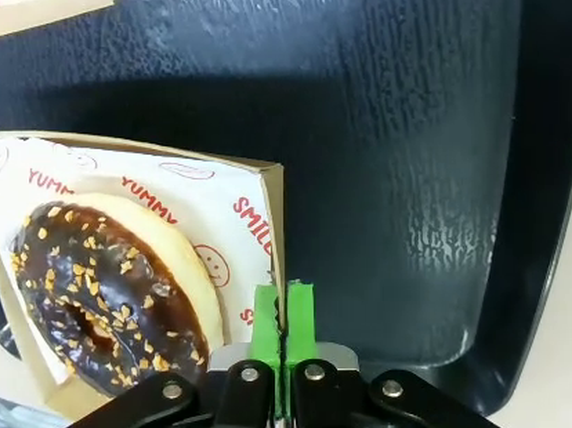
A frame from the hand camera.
How far away does the surface at (387, 124) sit from the point where this was shot?
Answer: 7.0 inches
How far away does the surface at (304, 20) sit from the point where this was shot?
Answer: 6.3 inches
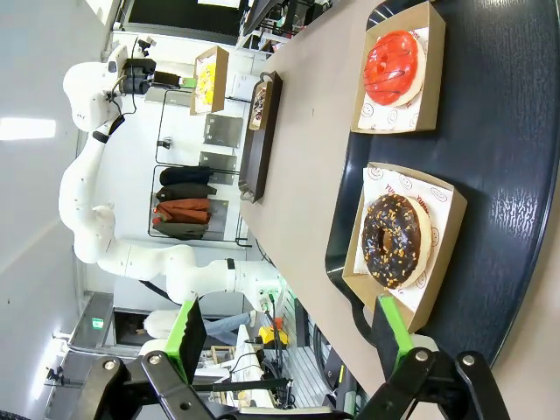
How far away does the surface at (492, 210) sit from the point where this was shot?
Answer: 8.7 inches
How far away does the black tray at (516, 175) sit from the point where this was shot?
Answer: 7.8 inches
